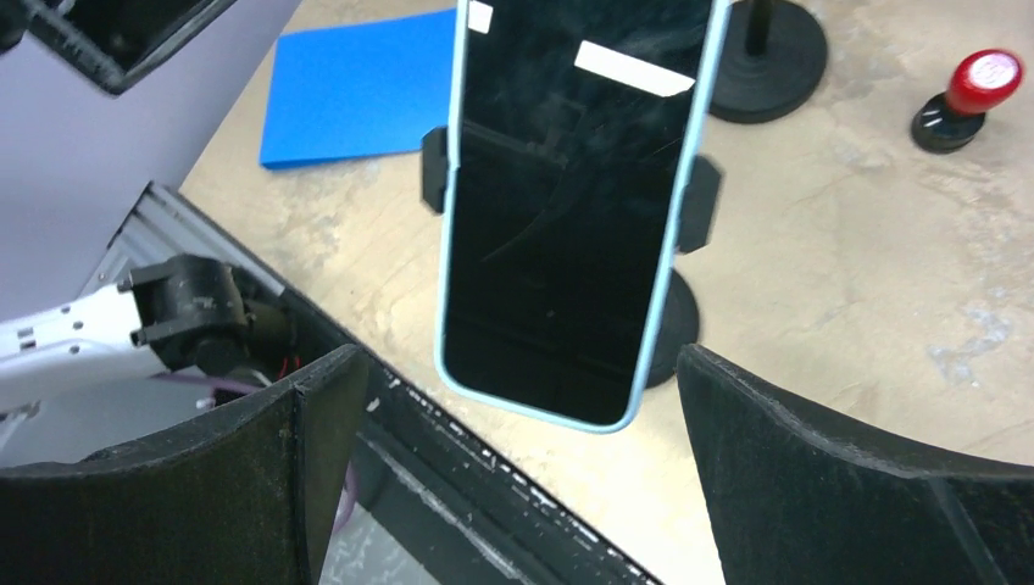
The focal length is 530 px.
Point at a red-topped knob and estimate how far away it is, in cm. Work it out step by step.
Position in the image: (989, 72)
Edges: (967, 57), (998, 104)
Apparent size = sqrt((998 - 967)^2 + (104 - 57)^2) = 56 px
Physical size ≈ 3.5 cm
Distance from the camera = focal length * physical size / apparent size = 530 * 3.5 / 56 = 33.1 cm
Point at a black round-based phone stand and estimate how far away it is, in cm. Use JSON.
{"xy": [777, 45], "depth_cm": 42.8}
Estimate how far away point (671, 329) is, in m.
0.42
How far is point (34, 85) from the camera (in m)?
0.50
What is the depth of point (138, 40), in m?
0.16
